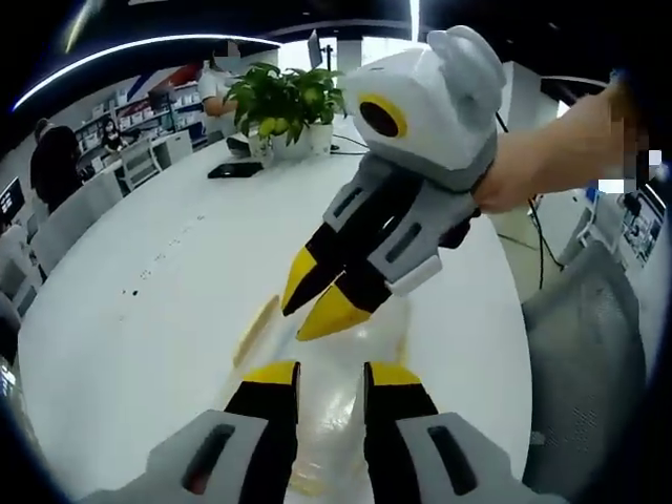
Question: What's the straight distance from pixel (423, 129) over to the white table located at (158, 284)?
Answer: That's roughly 37.9 cm.

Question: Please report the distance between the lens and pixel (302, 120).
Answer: 52.0 cm from the camera.

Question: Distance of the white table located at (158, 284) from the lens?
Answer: It's about 26.9 cm away.

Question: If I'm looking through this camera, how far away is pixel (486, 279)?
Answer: About 28.7 cm.

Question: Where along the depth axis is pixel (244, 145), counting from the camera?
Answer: Around 63.3 cm.

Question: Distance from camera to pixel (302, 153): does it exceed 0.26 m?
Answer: Yep.

